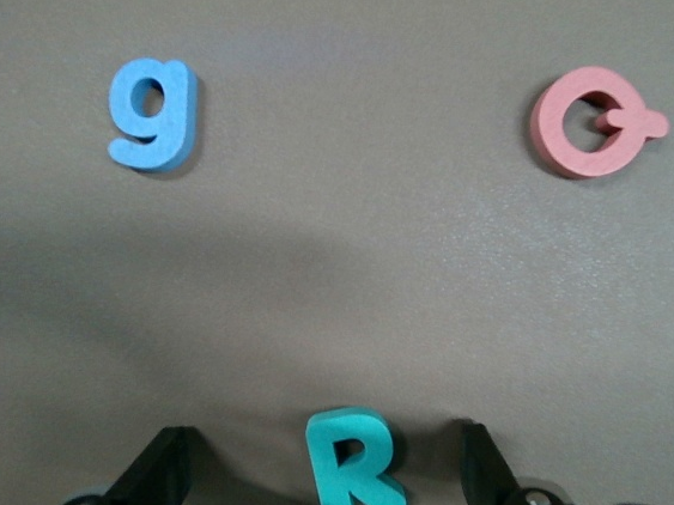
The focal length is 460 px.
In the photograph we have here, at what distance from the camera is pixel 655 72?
0.15 meters

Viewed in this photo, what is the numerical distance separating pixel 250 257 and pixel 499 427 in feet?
0.32

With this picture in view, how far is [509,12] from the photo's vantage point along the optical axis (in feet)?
0.49

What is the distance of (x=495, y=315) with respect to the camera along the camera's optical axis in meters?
0.15

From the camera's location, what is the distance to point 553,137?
0.457 feet

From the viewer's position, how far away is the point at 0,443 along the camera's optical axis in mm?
154

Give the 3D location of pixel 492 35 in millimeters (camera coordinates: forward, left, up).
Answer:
(149, -51, 71)

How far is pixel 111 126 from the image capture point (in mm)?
155

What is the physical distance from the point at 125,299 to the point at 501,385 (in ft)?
0.41

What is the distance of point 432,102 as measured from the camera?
0.15m

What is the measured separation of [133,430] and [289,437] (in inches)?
2.01

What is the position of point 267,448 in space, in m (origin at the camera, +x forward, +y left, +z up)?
(0.150, 0.022, -0.064)

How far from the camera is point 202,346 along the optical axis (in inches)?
5.96

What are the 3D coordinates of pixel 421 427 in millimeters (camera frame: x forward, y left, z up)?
(147, -28, -57)

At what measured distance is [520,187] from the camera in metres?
0.15

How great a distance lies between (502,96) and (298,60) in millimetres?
67

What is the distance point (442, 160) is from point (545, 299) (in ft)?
0.18

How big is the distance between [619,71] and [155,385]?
0.18 m
